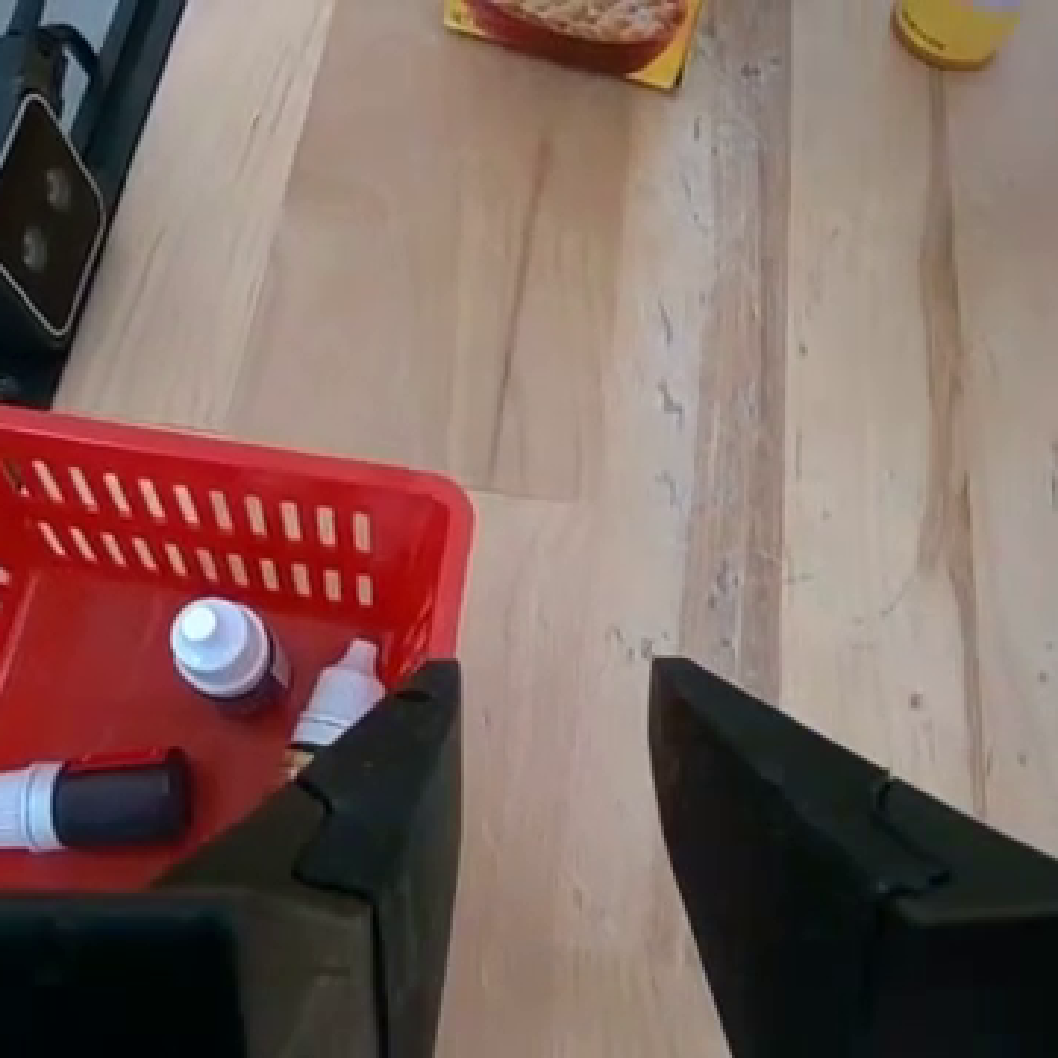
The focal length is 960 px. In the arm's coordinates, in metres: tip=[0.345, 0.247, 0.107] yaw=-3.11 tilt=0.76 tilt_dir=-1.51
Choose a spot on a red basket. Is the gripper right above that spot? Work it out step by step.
Red basket: at (27, 530)
Spot straight below the gripper: (525, 809)
Gap right in the picture ≈ -0.107 m
Gap up in the picture ≈ 0.054 m
Picture right, in the arm's axes = (cos(yaw), sin(yaw)) = (cos(-3.11), sin(-3.11)) = (-1.000, -0.032)
Picture up, in the arm's axes = (-sin(yaw), cos(yaw)) = (0.032, -1.000)
Move = gap right × picture right + gap up × picture up = -0.107 × (-1.000, -0.032) + 0.054 × (0.032, -1.000) = (0.109, -0.051) m
New position = tip + move = (0.345, 0.247) + (0.109, -0.051) = (0.454, 0.196) m
Length of the move = √(0.109² + (-0.051)²) = 0.120 m
Lined up (within 0.02 m)? 0.120 ≥ 0.02, so no
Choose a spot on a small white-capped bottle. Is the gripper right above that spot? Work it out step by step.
Small white-capped bottle: at (230, 659)
Spot straight below the gripper: (525, 809)
Gap right in the picture ≈ -0.055 m
Gap up in the picture ≈ 0.021 m
Picture right, in the arm's axes = (cos(yaw), sin(yaw)) = (cos(-3.11), sin(-3.11)) = (-1.000, -0.032)
Picture up, in the arm's axes = (-sin(yaw), cos(yaw)) = (0.032, -1.000)
Move = gap right × picture right + gap up × picture up = -0.055 × (-1.000, -0.032) + 0.021 × (0.032, -1.000) = (0.056, -0.019) m
New position = tip + move = (0.345, 0.247) + (0.056, -0.019) = (0.401, 0.228) m
Length of the move = √(0.056² + (-0.019)²) = 0.059 m
Lined up (within 0.02 m)? 0.059 ≥ 0.02, so no
